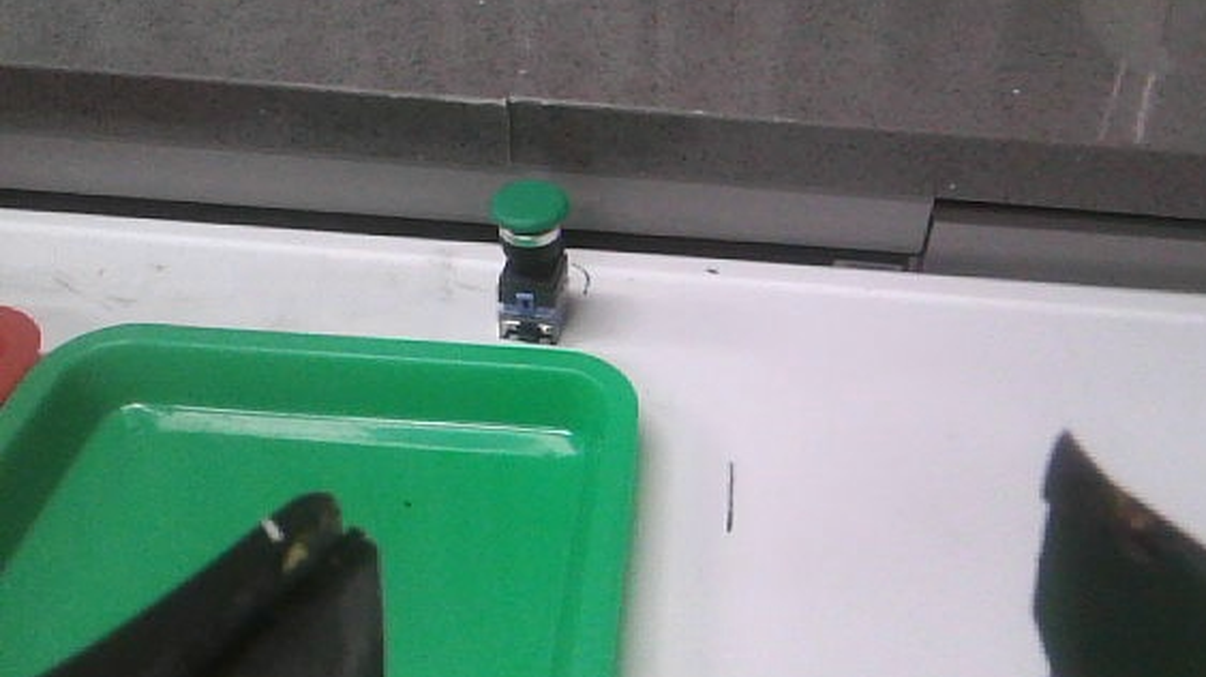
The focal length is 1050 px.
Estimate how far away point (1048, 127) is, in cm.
53.7
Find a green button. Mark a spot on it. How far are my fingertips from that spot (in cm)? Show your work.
Where the fingertips would meet: pixel (705, 562), depth: about 11.7 cm
Green button: pixel (530, 206), depth: about 49.4 cm
Ahead = object depth - fingertip depth = 49.4 - 11.7 = 37.7 cm
Right of the fingertips: about -7.3 cm
Down from the fingertips: about -6.3 cm
Distance = sqrt(ahead^2 + right^2 + down^2) = sqrt(37.7^2 + (-7.3)^2 + (-6.3)^2) = 38.9 cm
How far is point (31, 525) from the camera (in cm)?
42.2
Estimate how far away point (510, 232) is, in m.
0.491
